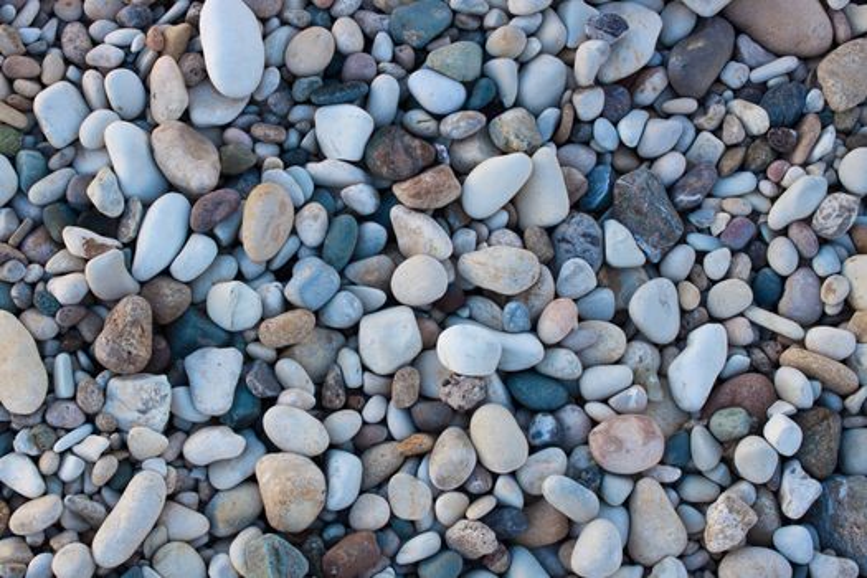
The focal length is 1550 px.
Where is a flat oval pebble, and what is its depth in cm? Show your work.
Pixel: (626, 445)
Edge pixels: (590, 445), (663, 443)
Size in the image = sqrt((663 - 590)^2 + (445 - 443)^2) = 73 px
Real size: about 3.7 cm
Depth = focal length * real size / size in the image = 1550 * 3.7 / 73 = 78.6 cm
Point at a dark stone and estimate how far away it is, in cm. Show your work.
Pixel: (648, 212)
Edge pixels: (628, 174), (666, 251)
Size in the image = sqrt((666 - 628)^2 + (251 - 174)^2) = 86 px
Real size: about 4.7 cm
Depth = focal length * real size / size in the image = 1550 * 4.7 / 86 = 84.7 cm
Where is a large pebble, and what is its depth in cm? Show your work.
Pixel: (129, 521)
Edge pixels: (101, 565), (159, 474)
Size in the image = sqrt((159 - 101)^2 + (565 - 474)^2) = 108 px
Real size: about 5.2 cm
Depth = focal length * real size / size in the image = 1550 * 5.2 / 108 = 74.6 cm
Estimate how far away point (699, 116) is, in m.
0.864
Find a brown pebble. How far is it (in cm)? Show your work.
Pixel: (821, 370)
Edge pixels: (783, 352), (857, 387)
Size in the image = sqrt((857 - 783)^2 + (387 - 352)^2) = 82 px
Real size: about 4.3 cm
Depth = focal length * real size / size in the image = 1550 * 4.3 / 82 = 81.3 cm
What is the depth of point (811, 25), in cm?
86.2
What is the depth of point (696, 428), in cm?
80.3
